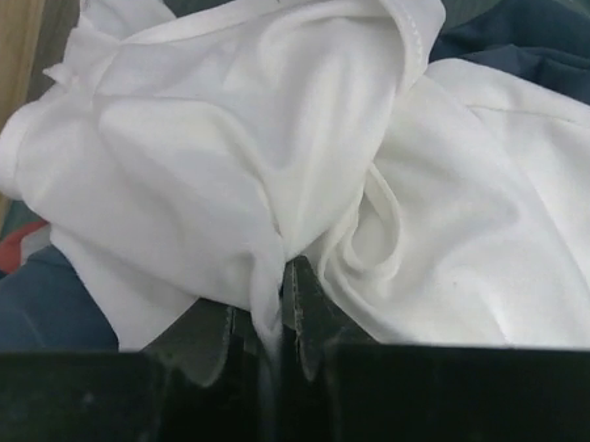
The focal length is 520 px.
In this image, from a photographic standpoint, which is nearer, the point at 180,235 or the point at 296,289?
the point at 296,289

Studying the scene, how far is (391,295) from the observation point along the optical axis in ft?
0.401

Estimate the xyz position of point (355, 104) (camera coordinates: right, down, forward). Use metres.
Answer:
(0.016, -0.030, 0.132)

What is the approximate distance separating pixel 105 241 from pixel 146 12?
0.129 meters

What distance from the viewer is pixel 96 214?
152 millimetres

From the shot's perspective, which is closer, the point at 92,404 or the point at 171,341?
the point at 92,404

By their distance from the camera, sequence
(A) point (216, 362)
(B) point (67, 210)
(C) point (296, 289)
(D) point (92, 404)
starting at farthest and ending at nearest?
1. (B) point (67, 210)
2. (C) point (296, 289)
3. (A) point (216, 362)
4. (D) point (92, 404)

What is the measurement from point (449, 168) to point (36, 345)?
13.7 cm

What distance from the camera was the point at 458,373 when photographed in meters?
0.034

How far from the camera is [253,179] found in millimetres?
132

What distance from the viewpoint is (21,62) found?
0.313 m

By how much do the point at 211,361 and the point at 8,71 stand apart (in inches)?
11.83

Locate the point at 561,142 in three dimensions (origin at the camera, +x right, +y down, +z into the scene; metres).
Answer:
(0.071, -0.021, 0.138)

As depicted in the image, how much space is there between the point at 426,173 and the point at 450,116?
0.053 ft

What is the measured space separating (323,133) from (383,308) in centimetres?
4.6

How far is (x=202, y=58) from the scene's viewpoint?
158 millimetres

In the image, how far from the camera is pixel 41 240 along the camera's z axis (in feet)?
0.642

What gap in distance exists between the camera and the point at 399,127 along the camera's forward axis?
0.133m

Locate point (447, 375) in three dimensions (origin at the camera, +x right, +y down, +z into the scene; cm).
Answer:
(1.0, 1.0, 3.4)

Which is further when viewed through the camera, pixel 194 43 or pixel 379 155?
pixel 194 43

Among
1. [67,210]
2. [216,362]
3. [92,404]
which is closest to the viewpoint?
[92,404]

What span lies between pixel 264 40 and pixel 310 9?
0.051 feet

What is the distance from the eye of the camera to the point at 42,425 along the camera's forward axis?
31mm
